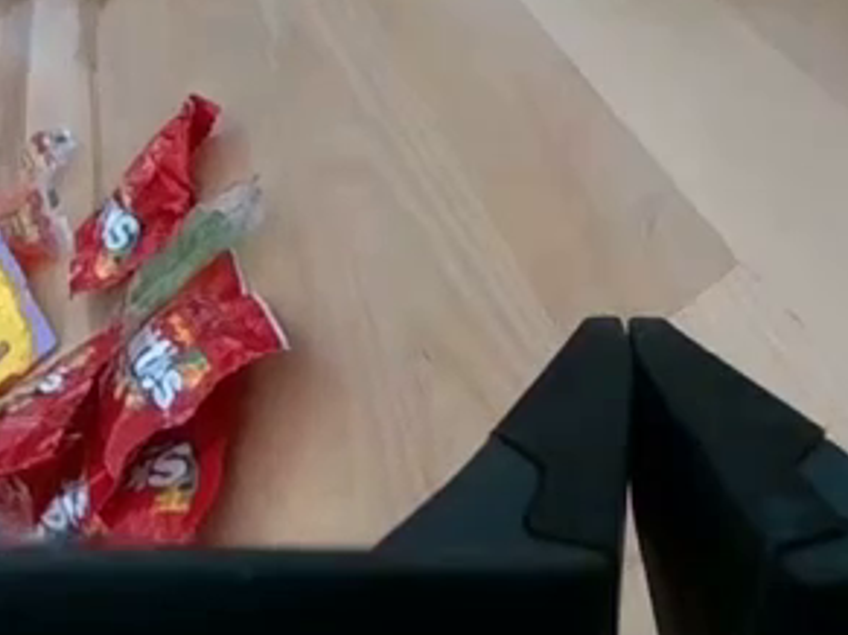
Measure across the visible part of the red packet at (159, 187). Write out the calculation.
Actual span: about 8.6 cm
Edge pixels: (74, 293), (214, 121)
Span in the image = sqrt((214 - 74)^2 + (293 - 121)^2) = 222 px
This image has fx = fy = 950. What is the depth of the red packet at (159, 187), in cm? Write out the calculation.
Depth = focal length * actual span / span in the image = 950 * 8.6 / 222 = 36.8 cm
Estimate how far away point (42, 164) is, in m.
0.45
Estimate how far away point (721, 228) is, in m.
0.24
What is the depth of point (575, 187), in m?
0.27
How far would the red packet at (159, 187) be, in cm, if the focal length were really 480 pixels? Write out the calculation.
Depth = focal length * actual span / span in the image = 480 * 8.6 / 222 = 18.6 cm
